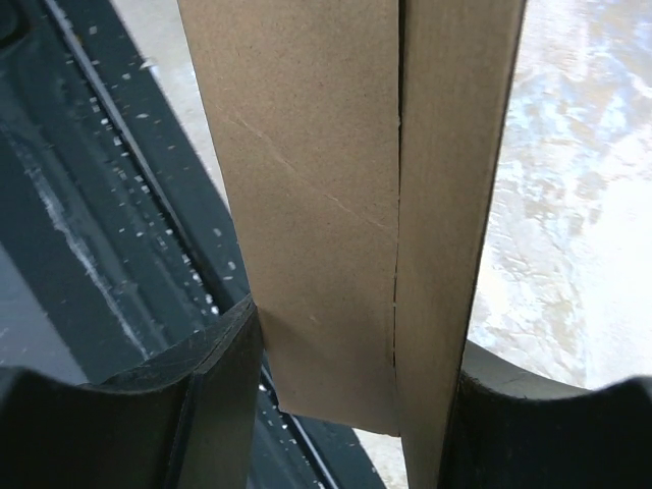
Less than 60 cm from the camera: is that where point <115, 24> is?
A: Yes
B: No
A
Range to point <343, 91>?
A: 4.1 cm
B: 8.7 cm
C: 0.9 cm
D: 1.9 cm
B
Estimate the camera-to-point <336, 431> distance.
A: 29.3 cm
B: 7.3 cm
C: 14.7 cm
A
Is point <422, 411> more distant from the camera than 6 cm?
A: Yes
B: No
A
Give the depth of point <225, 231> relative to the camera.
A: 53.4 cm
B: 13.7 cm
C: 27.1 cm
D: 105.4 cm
C
